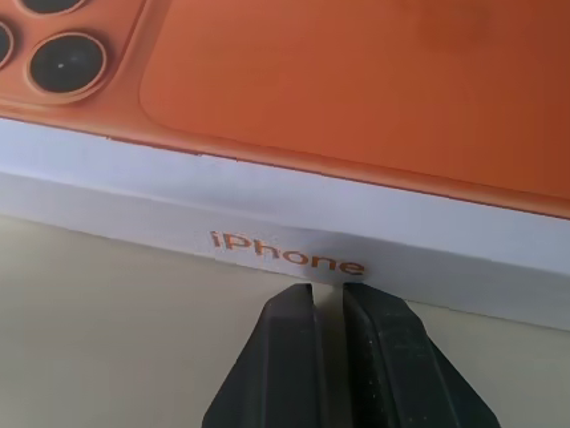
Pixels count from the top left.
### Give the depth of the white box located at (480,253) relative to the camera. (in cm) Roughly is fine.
Its depth is about 8 cm.

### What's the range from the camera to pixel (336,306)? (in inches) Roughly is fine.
Roughly 4 in.

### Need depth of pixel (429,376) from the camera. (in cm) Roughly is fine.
Looks like 7 cm.

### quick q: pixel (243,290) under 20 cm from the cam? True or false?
True

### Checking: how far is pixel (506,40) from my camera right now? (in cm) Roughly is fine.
That's 9 cm.

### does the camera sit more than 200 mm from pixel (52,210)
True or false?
False

